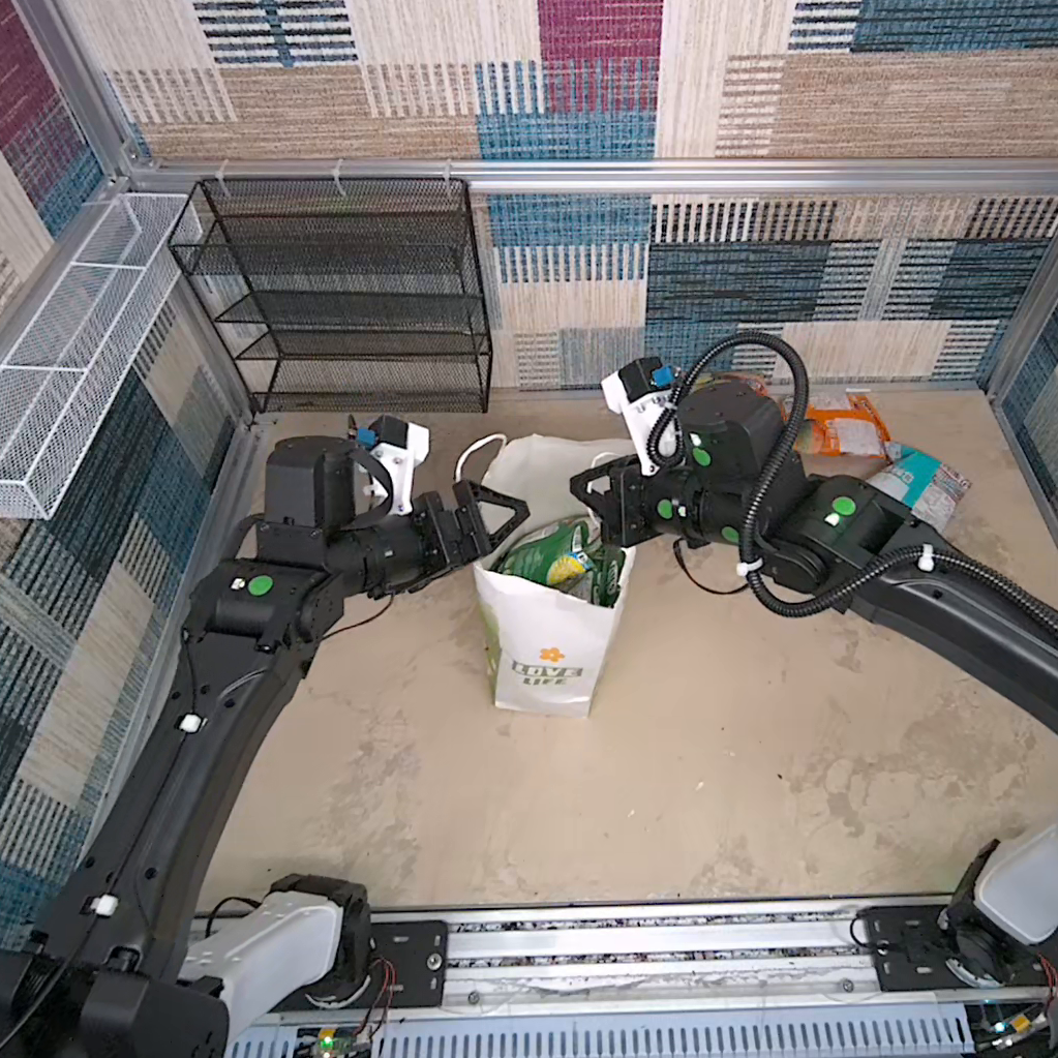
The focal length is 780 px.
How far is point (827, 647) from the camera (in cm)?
96.5
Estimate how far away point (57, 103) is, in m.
0.858
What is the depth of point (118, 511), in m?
0.936
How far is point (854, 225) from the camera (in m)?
1.079
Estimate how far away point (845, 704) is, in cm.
91.7
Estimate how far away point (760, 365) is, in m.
1.265
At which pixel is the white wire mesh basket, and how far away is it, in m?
(18, 452), 0.711 m
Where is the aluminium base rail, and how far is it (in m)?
(780, 983), 0.741 m
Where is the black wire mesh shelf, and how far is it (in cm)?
(338, 294), 112.9 cm
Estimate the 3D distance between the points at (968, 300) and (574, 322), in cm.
58.9
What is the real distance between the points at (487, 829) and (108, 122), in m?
0.894
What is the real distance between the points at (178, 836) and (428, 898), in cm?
43.9
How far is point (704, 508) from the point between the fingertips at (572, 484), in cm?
16.3
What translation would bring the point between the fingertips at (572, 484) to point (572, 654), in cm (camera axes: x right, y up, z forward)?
-0.2, -17.0, 6.0
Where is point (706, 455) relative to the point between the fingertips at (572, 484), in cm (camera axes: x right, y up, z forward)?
9.8, 2.3, -17.2
